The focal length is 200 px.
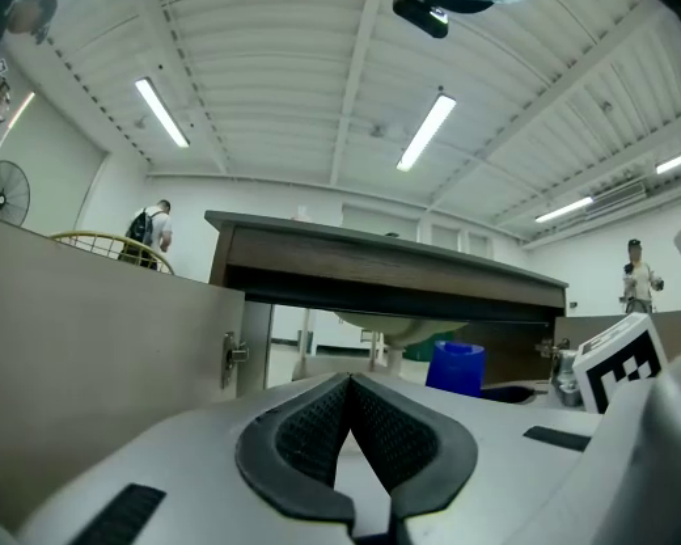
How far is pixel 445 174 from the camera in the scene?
2.595m

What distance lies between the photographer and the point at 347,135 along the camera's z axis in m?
2.229

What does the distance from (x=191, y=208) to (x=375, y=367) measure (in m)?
3.742

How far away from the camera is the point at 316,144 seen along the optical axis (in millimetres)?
2438

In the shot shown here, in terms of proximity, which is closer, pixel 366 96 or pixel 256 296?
pixel 256 296

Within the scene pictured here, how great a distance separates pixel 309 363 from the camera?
710 mm

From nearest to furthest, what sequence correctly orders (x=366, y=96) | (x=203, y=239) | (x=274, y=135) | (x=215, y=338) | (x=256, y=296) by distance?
1. (x=215, y=338)
2. (x=256, y=296)
3. (x=366, y=96)
4. (x=274, y=135)
5. (x=203, y=239)

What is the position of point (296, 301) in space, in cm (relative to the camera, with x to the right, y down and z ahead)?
(-5.2, 3.5, 22.9)

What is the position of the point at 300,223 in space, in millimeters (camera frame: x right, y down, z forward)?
(-45, -56, 220)

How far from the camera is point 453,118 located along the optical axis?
5.509 feet

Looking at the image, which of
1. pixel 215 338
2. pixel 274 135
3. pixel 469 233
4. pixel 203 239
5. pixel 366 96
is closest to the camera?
pixel 215 338

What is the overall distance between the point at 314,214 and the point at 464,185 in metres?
2.431

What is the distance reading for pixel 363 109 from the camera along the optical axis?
182.0cm

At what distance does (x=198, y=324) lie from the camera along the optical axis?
0.128 m

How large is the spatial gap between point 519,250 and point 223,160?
20.233ft

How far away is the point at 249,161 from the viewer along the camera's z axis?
9.365 ft

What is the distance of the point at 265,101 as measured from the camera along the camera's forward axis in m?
1.782

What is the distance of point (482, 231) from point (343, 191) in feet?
9.647

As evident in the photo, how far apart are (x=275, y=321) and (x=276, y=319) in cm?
4.3

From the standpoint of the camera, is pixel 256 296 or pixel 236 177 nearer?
pixel 256 296

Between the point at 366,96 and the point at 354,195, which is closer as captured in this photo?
the point at 366,96

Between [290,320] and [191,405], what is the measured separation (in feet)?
9.213

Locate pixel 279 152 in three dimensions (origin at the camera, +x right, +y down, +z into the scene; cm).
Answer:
(-90.7, -179.1, 263.0)
